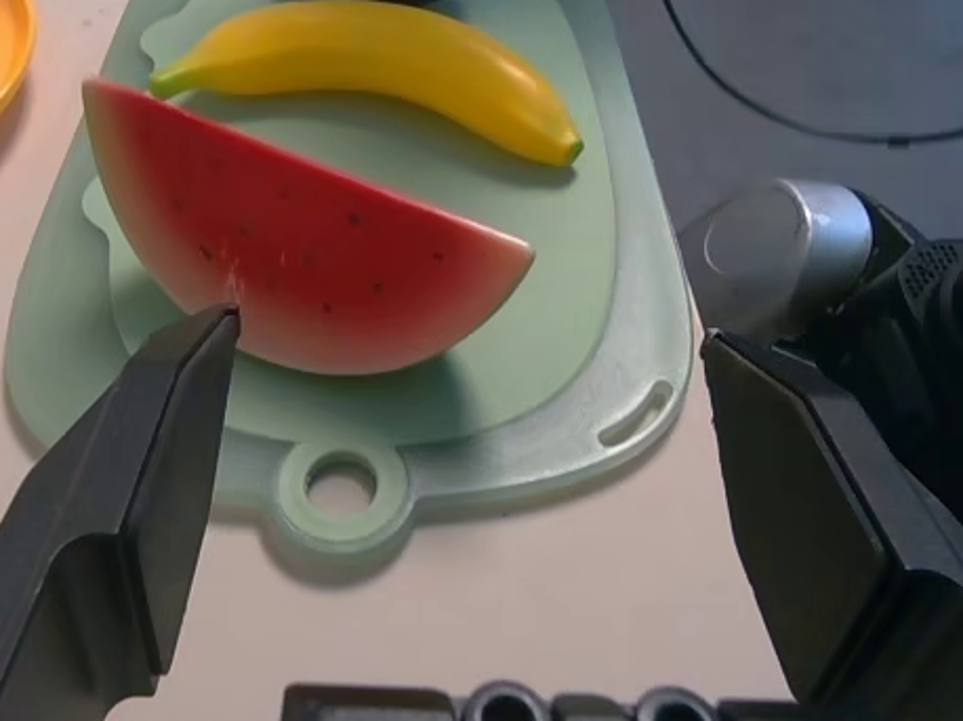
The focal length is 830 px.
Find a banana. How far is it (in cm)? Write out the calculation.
Location: (366, 47)
Edges: (202, 38), (561, 99)
Apparent span = sqrt((561 - 202)^2 + (99 - 38)^2) = 364 px
Physical span ≈ 13.9 cm
Distance = focal length * physical span / apparent span = 830 * 13.9 / 364 = 31.7 cm
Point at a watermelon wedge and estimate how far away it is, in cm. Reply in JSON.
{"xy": [352, 278], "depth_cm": 20.3}
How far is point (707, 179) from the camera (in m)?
1.520
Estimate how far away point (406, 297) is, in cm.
19.9
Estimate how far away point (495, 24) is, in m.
0.358
